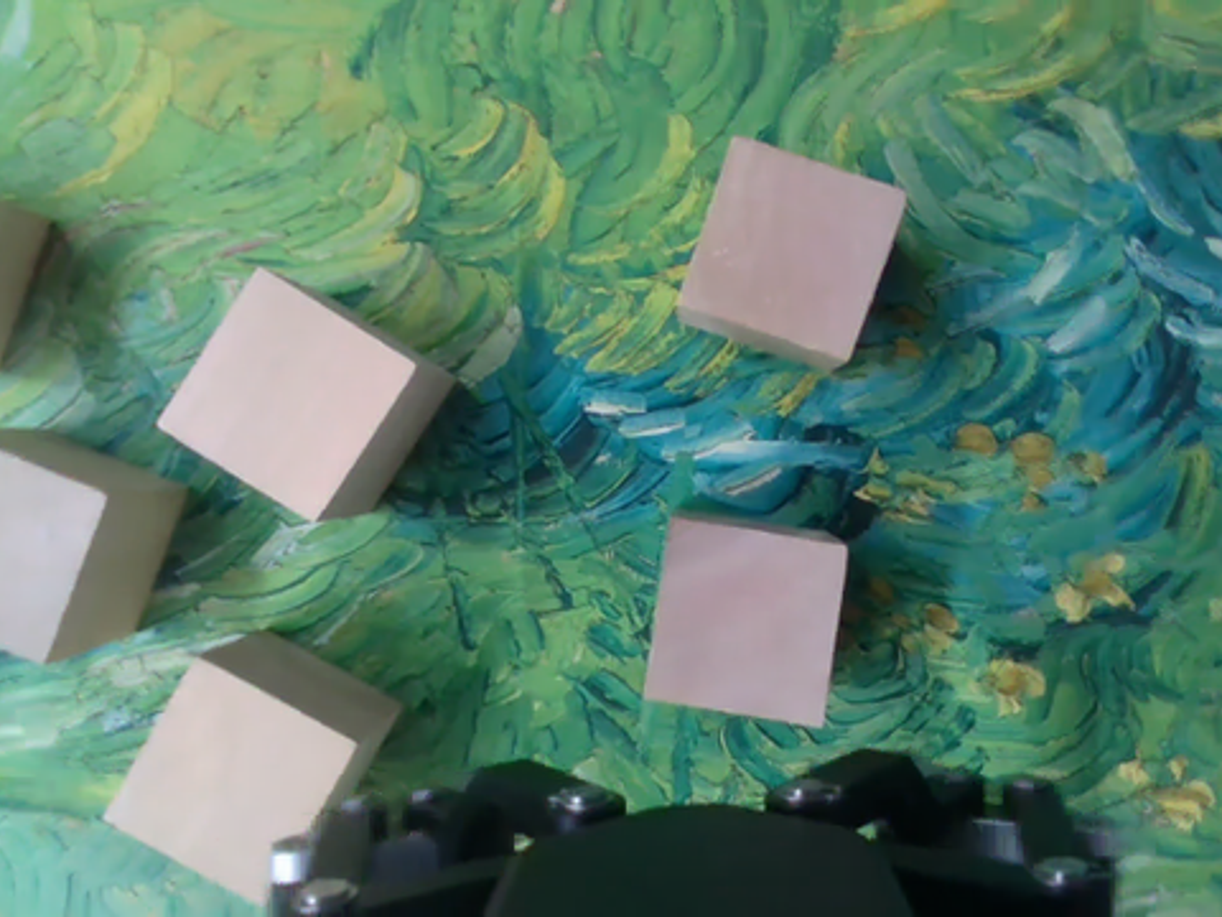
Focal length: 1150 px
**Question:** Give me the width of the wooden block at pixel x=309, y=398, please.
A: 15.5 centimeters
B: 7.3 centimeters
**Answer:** B

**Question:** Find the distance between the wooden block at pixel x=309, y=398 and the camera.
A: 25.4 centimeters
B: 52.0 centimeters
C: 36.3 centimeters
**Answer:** C

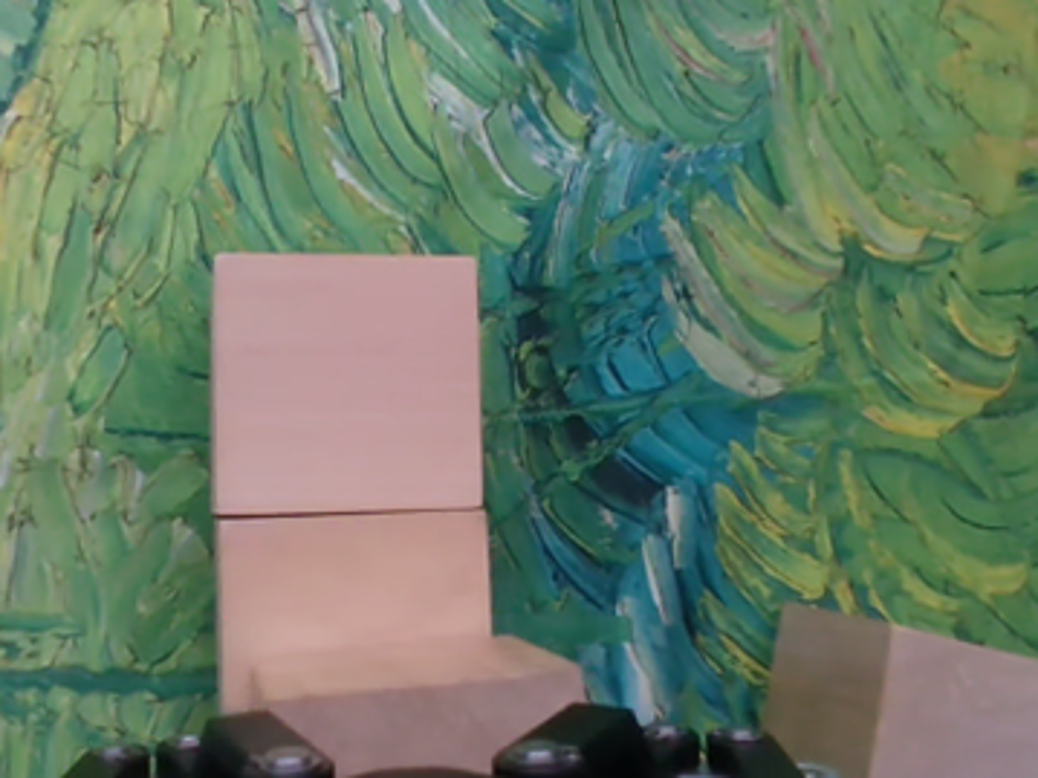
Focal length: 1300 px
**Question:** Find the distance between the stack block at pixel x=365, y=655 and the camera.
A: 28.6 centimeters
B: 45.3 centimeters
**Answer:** A

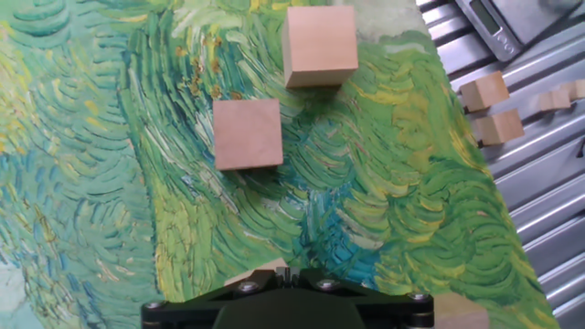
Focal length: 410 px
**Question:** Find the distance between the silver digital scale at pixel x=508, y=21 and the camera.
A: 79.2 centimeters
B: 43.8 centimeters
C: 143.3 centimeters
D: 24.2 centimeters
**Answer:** B

